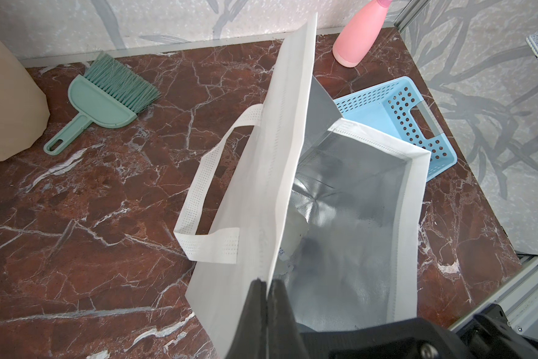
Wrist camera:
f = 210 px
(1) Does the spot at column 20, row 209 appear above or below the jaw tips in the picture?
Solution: above
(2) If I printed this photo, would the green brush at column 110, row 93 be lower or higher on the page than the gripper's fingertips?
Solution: higher
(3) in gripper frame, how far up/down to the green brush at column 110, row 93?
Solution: up: 4.0 centimeters
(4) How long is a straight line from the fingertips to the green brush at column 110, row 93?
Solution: 44.8 centimeters
